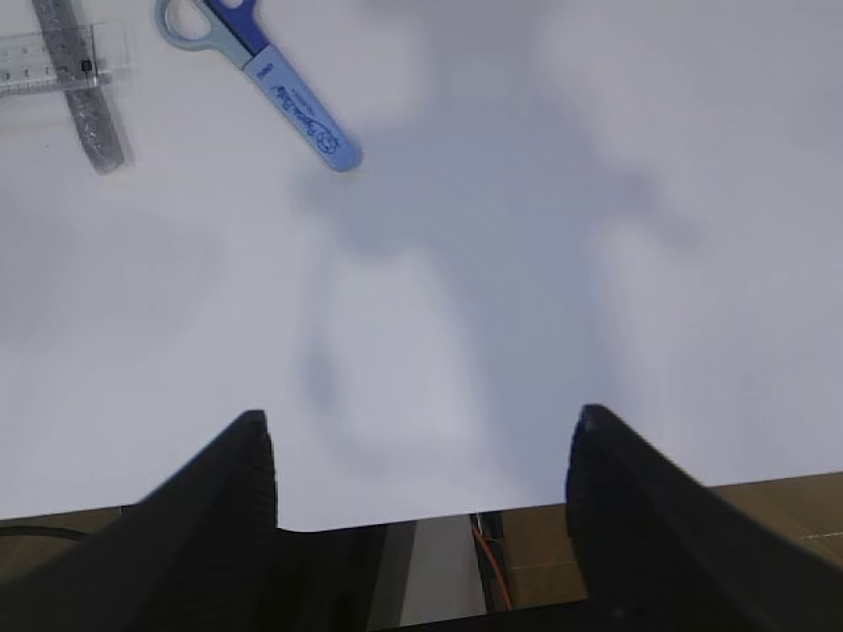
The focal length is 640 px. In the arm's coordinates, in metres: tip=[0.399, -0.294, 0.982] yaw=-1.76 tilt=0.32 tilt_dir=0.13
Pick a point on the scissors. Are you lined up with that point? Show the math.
Scissors: at (235, 36)
Spot straight below the gripper: (451, 293)
Offset right in the picture ≈ -0.104 m
Offset up in the picture ≈ 0.123 m
Picture right, in the arm's axes = (cos(yaw), sin(yaw)) = (cos(-1.76), sin(-1.76)) = (-0.188, -0.982)
Picture up, in the arm's axes = (-sin(yaw), cos(yaw)) = (0.982, -0.188)
Move = offset right × picture right + offset up × picture up = -0.104 × (-0.188, -0.982) + 0.123 × (0.982, -0.188) = (0.140, 0.079) m
New position = tip + move = (0.399, -0.294) + (0.140, 0.079) = (0.539, -0.215) m
Length of the move = √(0.140² + 0.079²) = 0.161 m
Lined up (within 0.02 m)? 0.161 ≥ 0.02, so no
